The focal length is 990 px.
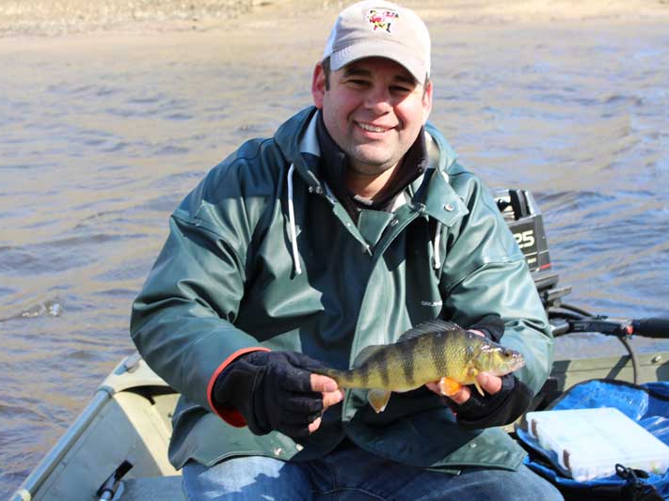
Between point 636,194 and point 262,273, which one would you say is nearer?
point 262,273

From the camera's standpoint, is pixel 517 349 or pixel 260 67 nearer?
pixel 517 349

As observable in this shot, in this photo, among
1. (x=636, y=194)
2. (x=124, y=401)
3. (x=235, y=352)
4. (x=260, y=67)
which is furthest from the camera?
(x=260, y=67)

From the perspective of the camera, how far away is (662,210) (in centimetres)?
1095

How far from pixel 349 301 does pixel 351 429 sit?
417 millimetres

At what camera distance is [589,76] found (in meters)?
20.4

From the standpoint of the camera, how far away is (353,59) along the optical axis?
321 cm

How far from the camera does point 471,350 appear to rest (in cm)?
286

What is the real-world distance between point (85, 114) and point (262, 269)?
49.5ft

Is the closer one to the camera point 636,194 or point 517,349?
point 517,349

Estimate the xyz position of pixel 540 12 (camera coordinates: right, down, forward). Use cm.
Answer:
(692, -800, 3342)

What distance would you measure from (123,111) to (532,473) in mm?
15642

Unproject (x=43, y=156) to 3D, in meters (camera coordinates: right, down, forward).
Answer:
(-4.19, -1.36, 14.26)

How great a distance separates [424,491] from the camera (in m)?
3.15

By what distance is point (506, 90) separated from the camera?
62.6ft

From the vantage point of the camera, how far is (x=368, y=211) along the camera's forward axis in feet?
10.8

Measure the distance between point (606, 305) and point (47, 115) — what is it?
12144 millimetres

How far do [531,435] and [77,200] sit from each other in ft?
28.6

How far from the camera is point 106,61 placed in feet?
81.7

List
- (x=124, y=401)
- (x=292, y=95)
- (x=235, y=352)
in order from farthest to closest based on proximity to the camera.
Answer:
1. (x=292, y=95)
2. (x=124, y=401)
3. (x=235, y=352)

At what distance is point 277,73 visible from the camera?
21.9 metres

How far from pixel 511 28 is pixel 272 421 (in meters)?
29.3

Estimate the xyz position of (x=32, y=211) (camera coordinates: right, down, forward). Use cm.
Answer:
(-344, -45, 1126)
